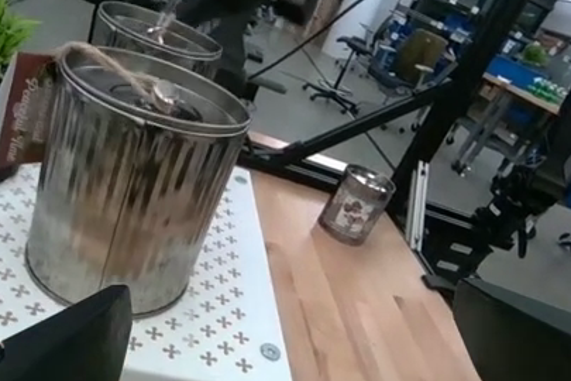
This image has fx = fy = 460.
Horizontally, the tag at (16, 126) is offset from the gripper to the left.
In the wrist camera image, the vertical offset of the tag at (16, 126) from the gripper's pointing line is 2.8 centimetres up.
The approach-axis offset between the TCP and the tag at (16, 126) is 8.5 centimetres.
